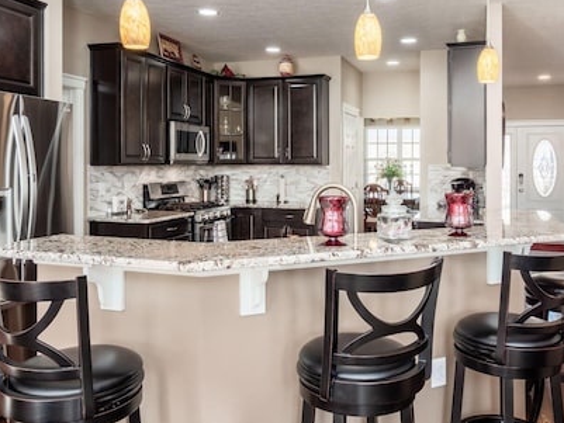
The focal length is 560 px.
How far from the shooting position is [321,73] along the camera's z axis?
6.59m

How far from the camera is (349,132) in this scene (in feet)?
24.7

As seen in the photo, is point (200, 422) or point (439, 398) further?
point (439, 398)

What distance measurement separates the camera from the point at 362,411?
1.79 m

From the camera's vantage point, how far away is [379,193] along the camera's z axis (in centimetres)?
779

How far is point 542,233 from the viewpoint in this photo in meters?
2.57

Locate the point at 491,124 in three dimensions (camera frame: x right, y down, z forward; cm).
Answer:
(172, -72, 451)

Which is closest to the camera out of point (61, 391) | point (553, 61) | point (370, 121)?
point (61, 391)

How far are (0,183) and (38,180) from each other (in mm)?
249

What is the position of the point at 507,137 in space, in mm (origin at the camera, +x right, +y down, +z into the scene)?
(3784, -1255, 9260)

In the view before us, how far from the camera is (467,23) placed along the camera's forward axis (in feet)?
16.4

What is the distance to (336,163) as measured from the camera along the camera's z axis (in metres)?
6.82

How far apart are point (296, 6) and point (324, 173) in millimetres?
2578

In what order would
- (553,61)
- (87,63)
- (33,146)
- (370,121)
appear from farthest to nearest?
1. (370,121)
2. (553,61)
3. (87,63)
4. (33,146)

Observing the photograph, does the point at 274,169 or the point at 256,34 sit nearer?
the point at 256,34

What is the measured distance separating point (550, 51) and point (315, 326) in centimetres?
542

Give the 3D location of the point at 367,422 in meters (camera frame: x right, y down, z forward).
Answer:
(0.34, 0.82, 2.26)

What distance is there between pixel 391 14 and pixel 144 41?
3.09 meters

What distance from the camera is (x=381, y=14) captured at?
473cm

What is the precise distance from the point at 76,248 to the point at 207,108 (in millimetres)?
4496

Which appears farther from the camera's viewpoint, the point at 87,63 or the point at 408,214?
the point at 87,63

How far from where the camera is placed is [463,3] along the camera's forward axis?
4365mm

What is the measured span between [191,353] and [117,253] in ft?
1.52
